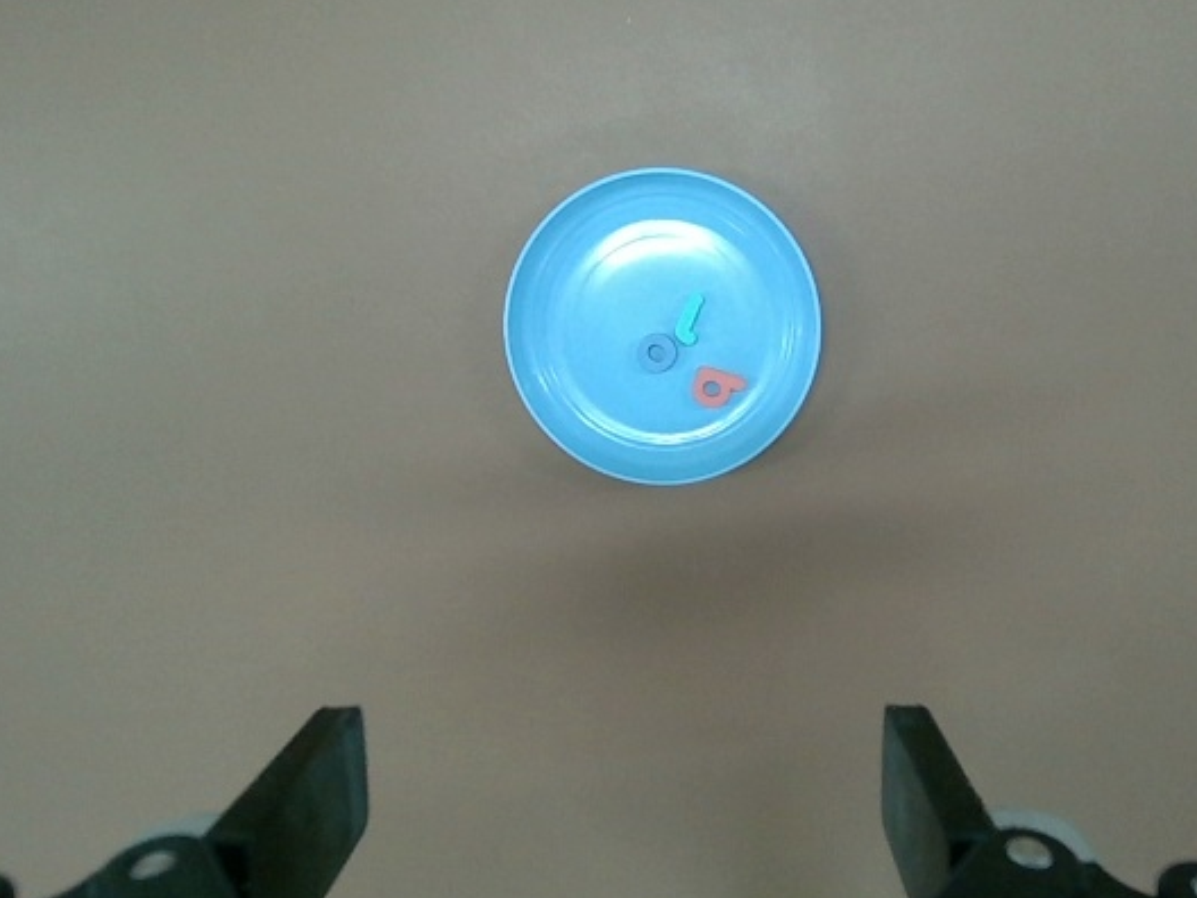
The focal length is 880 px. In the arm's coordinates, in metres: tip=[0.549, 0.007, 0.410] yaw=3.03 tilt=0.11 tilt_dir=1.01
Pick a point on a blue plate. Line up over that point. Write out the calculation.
Blue plate: at (663, 309)
Going straight down, the gripper lands at: (698, 368)
Gap right in the picture ≈ -0.021 m
Gap up in the picture ≈ 0.038 m
Picture right, in the arm's axes = (cos(yaw), sin(yaw)) = (cos(3.03), sin(3.03)) = (-0.994, 0.111)
Picture up, in the arm's axes = (-sin(yaw), cos(yaw)) = (-0.111, -0.994)
Move = gap right * picture right + gap up * picture up = -0.021 * (-0.994, 0.111) + 0.038 * (-0.111, -0.994) = (0.017, -0.040) m
New position = tip + move = (0.549, 0.007) + (0.017, -0.040) = (0.566, -0.033) m
Distance to move = sqrt(0.017^2 + (-0.040)^2) = 0.043 m
Lined up already (within 0.02 m)? 0.043 >= 0.02, so no
